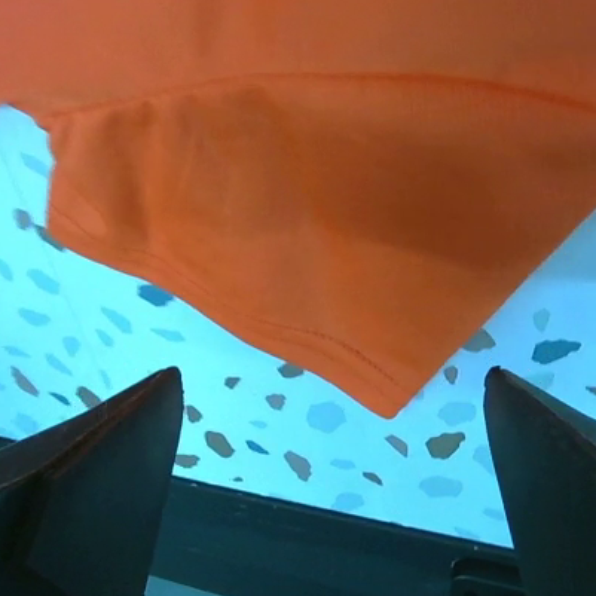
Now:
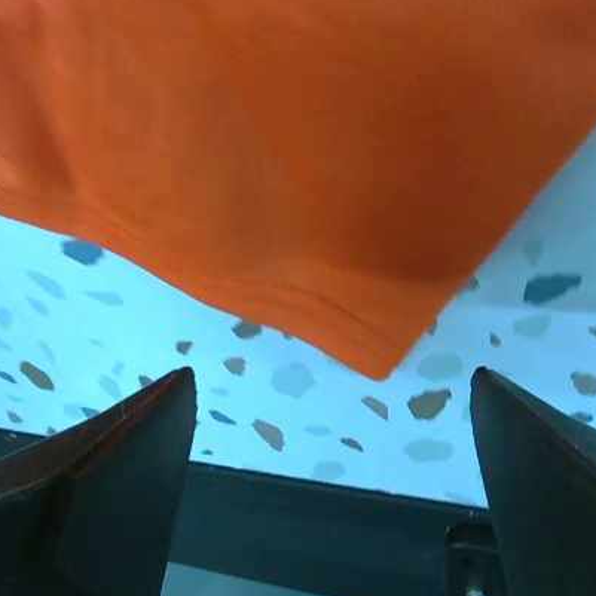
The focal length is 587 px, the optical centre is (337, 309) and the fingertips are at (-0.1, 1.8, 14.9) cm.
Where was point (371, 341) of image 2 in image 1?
[383, 383]
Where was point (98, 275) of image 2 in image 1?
[166, 315]
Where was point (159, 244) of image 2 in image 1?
[213, 290]
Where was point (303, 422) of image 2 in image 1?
[331, 456]
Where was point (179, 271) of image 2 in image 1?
[227, 313]
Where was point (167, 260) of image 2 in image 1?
[218, 304]
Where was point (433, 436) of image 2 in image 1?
[446, 474]
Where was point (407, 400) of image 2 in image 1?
[426, 440]
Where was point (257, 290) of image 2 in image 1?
[292, 334]
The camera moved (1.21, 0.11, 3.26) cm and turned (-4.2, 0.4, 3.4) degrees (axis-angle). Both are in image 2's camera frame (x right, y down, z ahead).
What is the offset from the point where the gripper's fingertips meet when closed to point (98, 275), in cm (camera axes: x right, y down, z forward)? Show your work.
In image 1: (166, 315)
Lens distortion: small
Corrected for the turn = (166, 315) rotated by (4.2, -0.4, -3.4) degrees = (161, 282)
Shift in x = 161 - 98 = 63 px
Pixels from centre = 161 - 337 = -176 px
Depth = (focal length * move right - pixels from centre * move ahead) / shift = (587 * 1.21 - (-176) * 3.26) / 63 = (710.27 - (-573.76)) / 63 = 1284.03 / 63 = 20.4 cm
Right of the camera = (x - centre x) * depth / focal length = (98 - 337) * 20.4 / 587 = -8.3 cm
Down from the camera = (y - centre y) * depth / focal length = (275 - 309) * 20.4 / 587 = -1.2 cm
Offset = (right, down, depth) - fingertips = (-8.3, -1.2, 20.4) - (-0.1, 1.8, 14.9) = (-8.2, -3.0, 5.5) cm
Would the fingertips close on that exact spot? no
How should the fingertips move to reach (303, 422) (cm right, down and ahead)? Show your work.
In image 1: (331, 456)
Lens distortion: small
Corrected for the turn = (331, 456) rotated by (4.2, -0.4, -3.4) degrees = (334, 411)
Shift in x = 334 - 303 = 31 px
Pixels from centre = 334 - 337 = -3 px
Depth = (focal length * move right - pixels from centre * move ahead) / shift = (587 * 1.21 - (-3) * 3.26) / 31 = (710.27 - (-9.78)) / 31 = 720.05 / 31 = 23.2 cm
Right of the camera = (x - centre x) * depth / focal length = (303 - 337) * 23.2 / 587 = -1.3 cm
Down from the camera = (y - centre y) * depth / focal length = (422 - 309) * 23.2 / 587 = 4.5 cm
Offset = (right, down, depth) - fingertips = (-1.3, 4.5, 23.2) - (-0.1, 1.8, 14.9) = (-1.2, 2.7, 8.3) cm
Would the fingertips close on that exact spot? no
